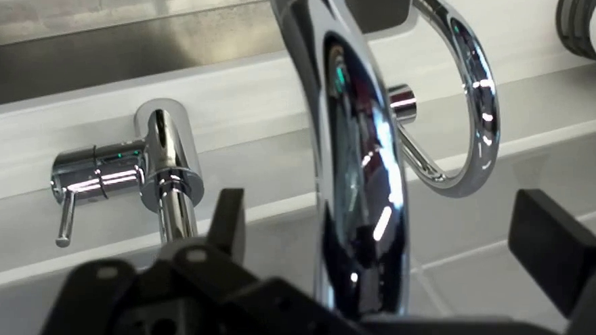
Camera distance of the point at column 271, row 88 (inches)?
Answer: Looks like 20.1 inches.
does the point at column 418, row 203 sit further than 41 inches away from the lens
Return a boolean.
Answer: False
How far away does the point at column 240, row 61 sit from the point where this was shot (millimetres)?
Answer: That's 495 millimetres.
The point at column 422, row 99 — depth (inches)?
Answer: About 22.9 inches.
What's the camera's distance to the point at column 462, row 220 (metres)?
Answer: 0.468 metres or so.
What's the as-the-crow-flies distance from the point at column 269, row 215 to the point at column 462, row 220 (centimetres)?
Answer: Estimated: 18.0 centimetres.
